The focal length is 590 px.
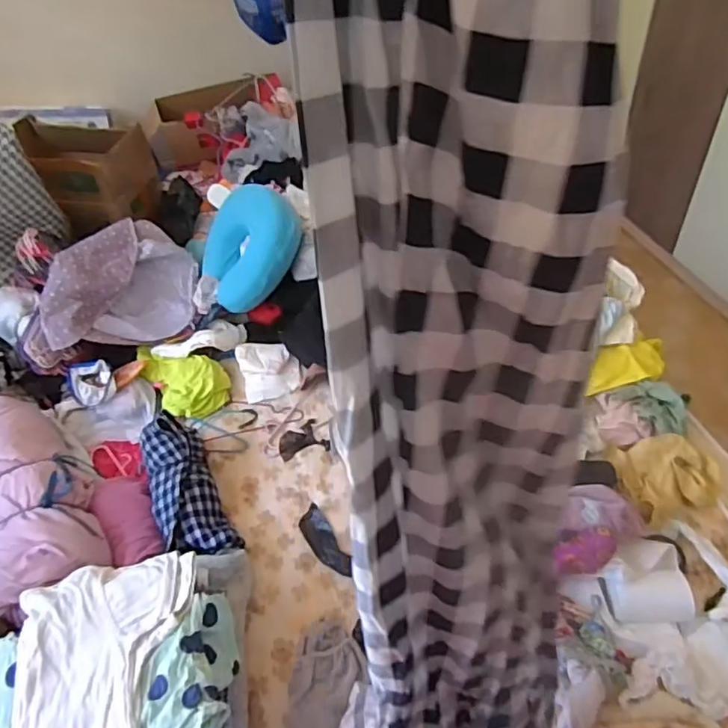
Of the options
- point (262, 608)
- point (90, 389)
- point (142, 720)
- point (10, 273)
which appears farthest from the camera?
point (10, 273)

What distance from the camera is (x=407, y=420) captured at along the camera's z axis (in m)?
0.296

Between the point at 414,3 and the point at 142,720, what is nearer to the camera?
the point at 414,3

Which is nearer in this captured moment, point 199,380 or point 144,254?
point 199,380

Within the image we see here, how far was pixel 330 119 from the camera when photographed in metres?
0.198

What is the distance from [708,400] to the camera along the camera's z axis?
188.3cm

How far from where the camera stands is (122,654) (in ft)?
2.351

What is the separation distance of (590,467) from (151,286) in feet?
3.335

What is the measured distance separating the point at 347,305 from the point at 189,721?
64.2 cm

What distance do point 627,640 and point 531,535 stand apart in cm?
56.0

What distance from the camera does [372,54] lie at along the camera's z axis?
20.0 cm

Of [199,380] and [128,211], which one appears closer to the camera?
[199,380]

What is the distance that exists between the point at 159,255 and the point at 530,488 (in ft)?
3.995

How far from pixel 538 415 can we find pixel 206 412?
98.2cm

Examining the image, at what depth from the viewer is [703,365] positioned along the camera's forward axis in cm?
191.8

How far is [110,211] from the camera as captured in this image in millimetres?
1462

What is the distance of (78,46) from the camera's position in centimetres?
157.5

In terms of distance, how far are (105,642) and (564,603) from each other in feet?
2.090

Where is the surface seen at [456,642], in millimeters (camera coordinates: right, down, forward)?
(66, 198, 418)

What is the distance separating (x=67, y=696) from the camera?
686 mm

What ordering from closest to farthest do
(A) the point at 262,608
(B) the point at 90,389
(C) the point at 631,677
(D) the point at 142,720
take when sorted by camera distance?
(D) the point at 142,720 → (C) the point at 631,677 → (A) the point at 262,608 → (B) the point at 90,389

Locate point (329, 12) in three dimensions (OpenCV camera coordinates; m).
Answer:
(-0.011, -0.108, 0.180)

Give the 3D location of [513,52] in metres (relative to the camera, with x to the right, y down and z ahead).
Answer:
(0.049, -0.101, 0.191)
